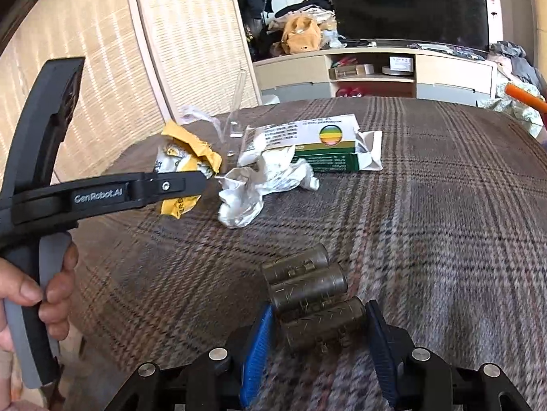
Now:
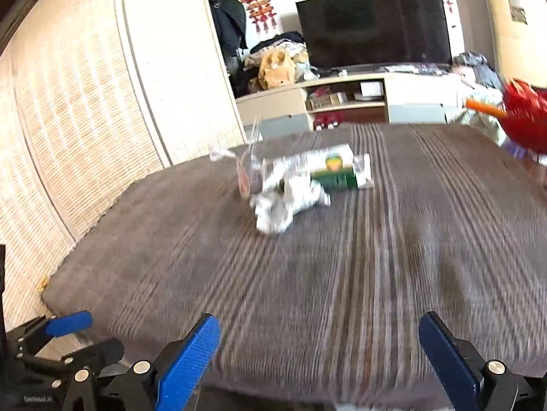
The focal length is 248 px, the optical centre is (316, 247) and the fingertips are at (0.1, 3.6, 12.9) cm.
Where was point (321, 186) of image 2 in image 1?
[308, 166]
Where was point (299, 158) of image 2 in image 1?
[287, 127]
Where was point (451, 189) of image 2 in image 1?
[483, 192]
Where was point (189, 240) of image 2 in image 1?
[152, 221]
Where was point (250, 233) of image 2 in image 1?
[213, 220]
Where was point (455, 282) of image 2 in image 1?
[468, 344]
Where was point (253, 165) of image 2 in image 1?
[233, 133]
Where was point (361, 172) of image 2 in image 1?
[367, 151]
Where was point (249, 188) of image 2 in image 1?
[221, 161]
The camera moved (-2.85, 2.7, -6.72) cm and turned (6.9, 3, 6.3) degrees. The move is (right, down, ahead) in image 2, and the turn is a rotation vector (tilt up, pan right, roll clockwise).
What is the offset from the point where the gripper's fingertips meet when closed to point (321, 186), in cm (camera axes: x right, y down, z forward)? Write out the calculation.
Match in image 1: (308, 166)
Lens distortion: small
Without the rotation = (308, 166) rotated by (-6.9, -3, -6.3) degrees = (288, 200)
Shift in x = 288 - 321 = -33 px
Pixels from centre = 288 - 316 = -28 px
Depth = (focal length * move right - pixels from centre * move ahead) / shift = (248 * (-2.85) - (-28) * (-6.72)) / (-33) = (-706.8 - 188.16) / (-33) = -894.96 / (-33) = 27.1 cm
Right of the camera = (x - centre x) * depth / focal length = (321 - 316) * 27.1 / 248 = 0.5 cm
Down from the camera = (y - centre y) * depth / focal length = (186 - 247) * 27.1 / 248 = -6.7 cm
From the fingertips = (right, down, depth) - fingertips = (0.5, -6.7, 27.1) - (0.1, 3.6, 12.9) = (0.4, -10.3, 14.2) cm
Would the fingertips close on that exact spot? no
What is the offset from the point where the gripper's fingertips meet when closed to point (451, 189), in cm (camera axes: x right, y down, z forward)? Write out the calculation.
Match in image 1: (483, 192)
Lens distortion: too large to triangulate
Depth by eye ≈ 25.9 cm
Right of the camera ≈ 16.2 cm
Down from the camera ≈ -6.9 cm
From the fingertips = (right, down, depth) - fingertips = (16.2, -6.9, 25.9) - (0.1, 3.6, 12.9) = (16.1, -10.5, 13.0) cm
Would the fingertips close on that exact spot? no
